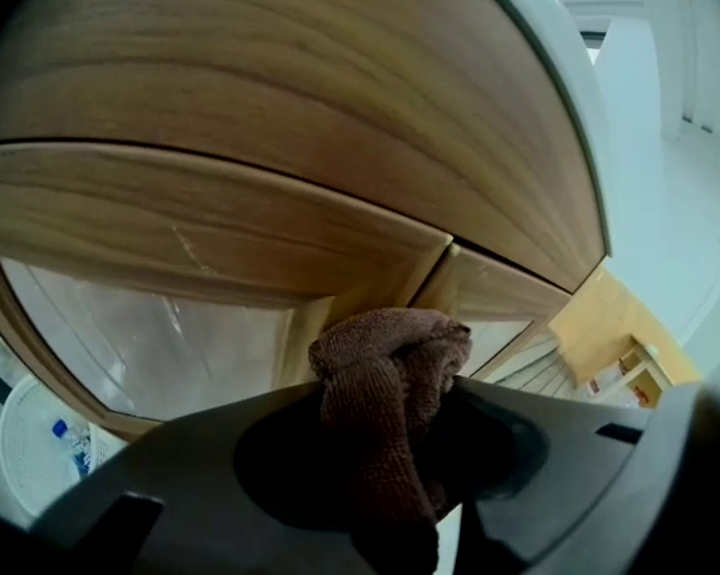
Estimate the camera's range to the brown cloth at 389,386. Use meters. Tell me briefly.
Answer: 0.067 m, roughly.
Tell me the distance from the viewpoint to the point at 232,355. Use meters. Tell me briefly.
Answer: 0.098 m.
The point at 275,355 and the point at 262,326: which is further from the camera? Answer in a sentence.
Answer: The farther one is the point at 275,355.
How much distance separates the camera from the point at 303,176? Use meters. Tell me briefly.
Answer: 0.049 m from the camera.
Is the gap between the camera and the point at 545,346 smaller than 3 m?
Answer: Yep.
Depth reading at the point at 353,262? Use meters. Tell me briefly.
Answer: 0.071 m, roughly.
